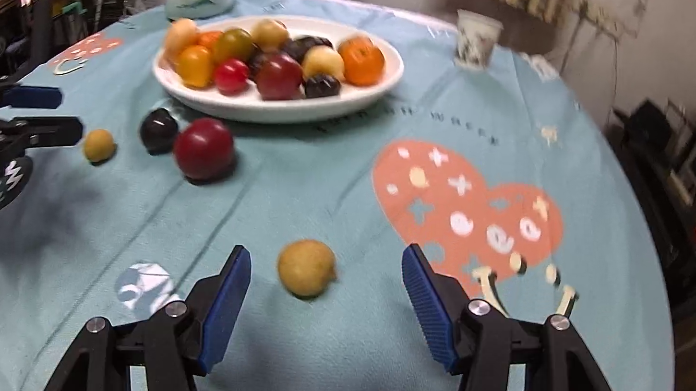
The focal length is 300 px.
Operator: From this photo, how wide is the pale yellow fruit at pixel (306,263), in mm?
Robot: 27 millimeters
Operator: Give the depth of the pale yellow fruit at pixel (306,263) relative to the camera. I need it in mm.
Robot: 128 millimeters
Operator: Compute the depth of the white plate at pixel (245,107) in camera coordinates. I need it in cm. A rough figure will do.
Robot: 19 centimeters
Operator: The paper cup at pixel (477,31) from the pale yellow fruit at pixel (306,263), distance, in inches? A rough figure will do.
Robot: 15 inches
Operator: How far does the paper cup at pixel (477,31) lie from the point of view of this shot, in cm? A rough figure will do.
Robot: 34 centimeters
